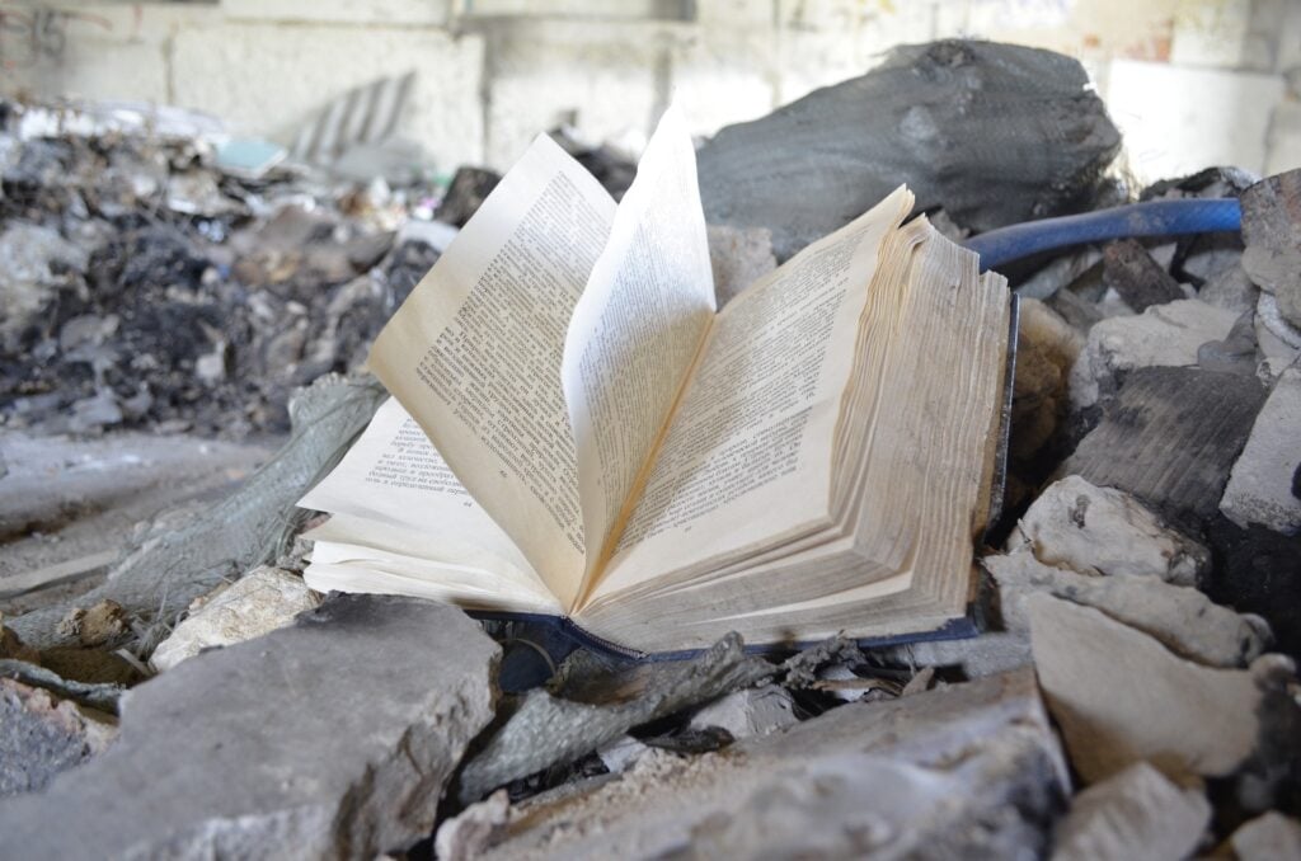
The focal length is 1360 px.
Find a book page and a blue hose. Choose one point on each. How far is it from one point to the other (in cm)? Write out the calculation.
Book page: at (638, 329), depth ≈ 50.8 cm
Blue hose: at (1105, 226), depth ≈ 65.6 cm
Gap across the image ≈ 23.2 cm
Depth gap = 65.6 − 50.8 = 14.8 cm
Total distance = √(gap across the image² + depth gap²) = √(23.2² + 14.8²) = 27.5 cm
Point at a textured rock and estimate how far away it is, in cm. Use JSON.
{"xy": [917, 146], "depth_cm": 74.0}
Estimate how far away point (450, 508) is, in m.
0.49
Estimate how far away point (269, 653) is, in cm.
43.6
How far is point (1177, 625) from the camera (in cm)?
41.1
